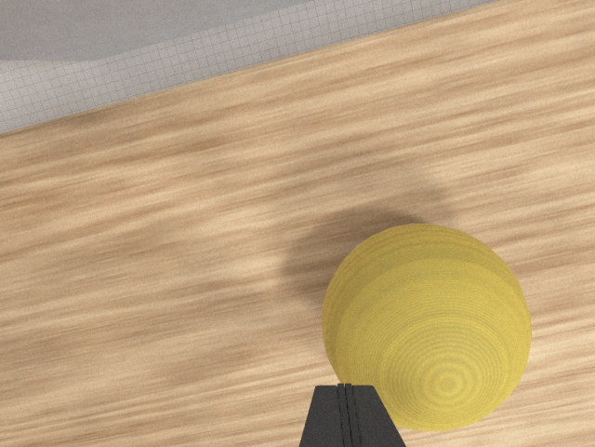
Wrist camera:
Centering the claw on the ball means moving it 2.3 cm to the right and 1.3 cm up.
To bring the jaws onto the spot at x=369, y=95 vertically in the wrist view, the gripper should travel 6.9 cm up.
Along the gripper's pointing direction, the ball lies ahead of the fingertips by 1.3 cm.
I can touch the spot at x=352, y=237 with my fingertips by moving 0.9 cm to the right, 1.6 cm up and 7.5 cm forward.
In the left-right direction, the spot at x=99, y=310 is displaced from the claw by 9.4 cm to the left.
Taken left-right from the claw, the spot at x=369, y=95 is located 1.3 cm to the right.
